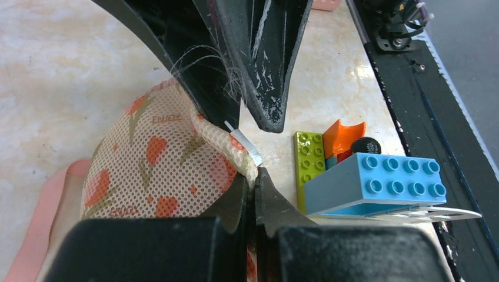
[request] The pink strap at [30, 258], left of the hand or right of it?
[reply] left
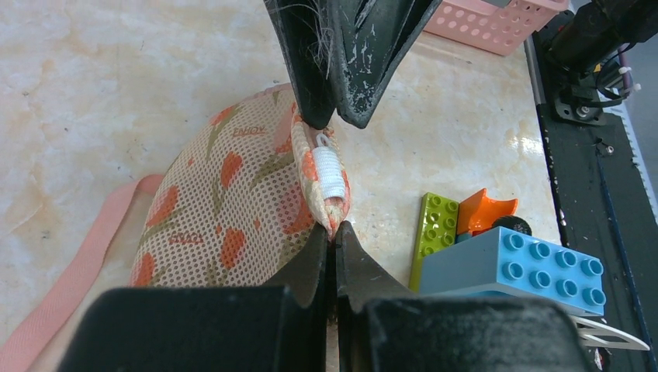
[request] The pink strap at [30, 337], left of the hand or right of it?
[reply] left
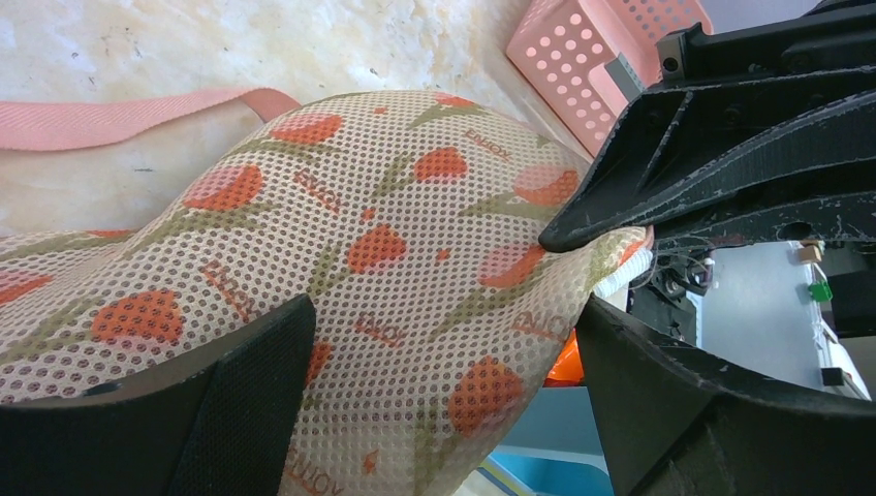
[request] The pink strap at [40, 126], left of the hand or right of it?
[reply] left
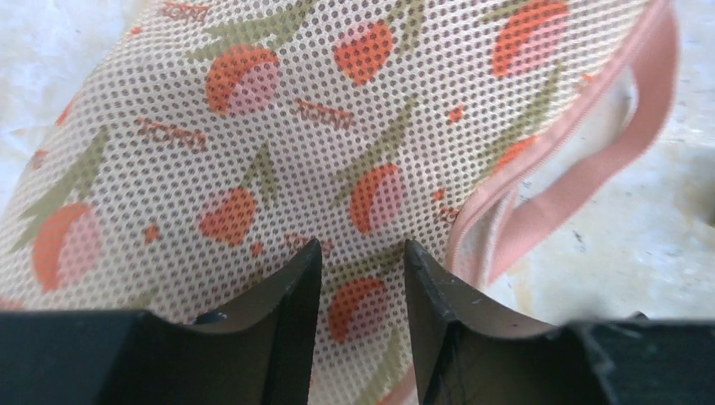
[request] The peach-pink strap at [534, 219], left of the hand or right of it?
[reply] right
